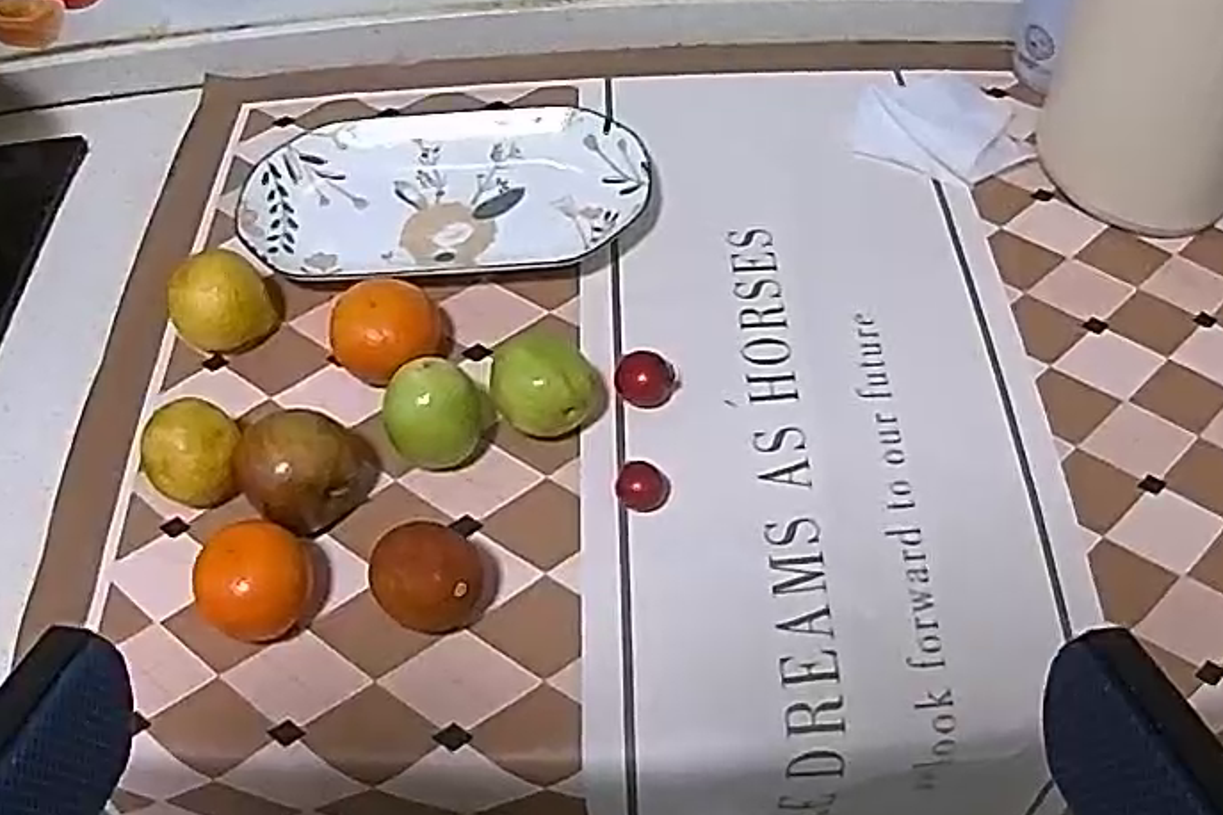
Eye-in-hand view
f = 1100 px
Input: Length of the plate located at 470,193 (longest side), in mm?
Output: Around 285 mm long.
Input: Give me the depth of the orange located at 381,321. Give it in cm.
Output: Close to 63.3 cm.
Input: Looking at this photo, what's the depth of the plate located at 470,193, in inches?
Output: 29.4 in or so.
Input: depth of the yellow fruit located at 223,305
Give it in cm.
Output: I'd estimate 65.0 cm.
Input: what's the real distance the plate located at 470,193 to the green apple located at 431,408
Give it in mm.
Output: It's about 218 mm.
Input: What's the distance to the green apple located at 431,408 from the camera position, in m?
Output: Around 0.576 m.
